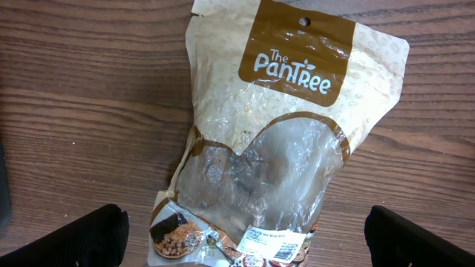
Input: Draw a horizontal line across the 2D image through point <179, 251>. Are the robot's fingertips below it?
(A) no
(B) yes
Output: (A)
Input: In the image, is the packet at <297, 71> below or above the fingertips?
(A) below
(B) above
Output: (B)
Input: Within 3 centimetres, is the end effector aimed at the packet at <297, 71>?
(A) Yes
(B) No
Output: (B)
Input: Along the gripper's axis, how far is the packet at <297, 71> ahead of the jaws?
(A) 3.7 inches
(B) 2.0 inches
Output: (A)
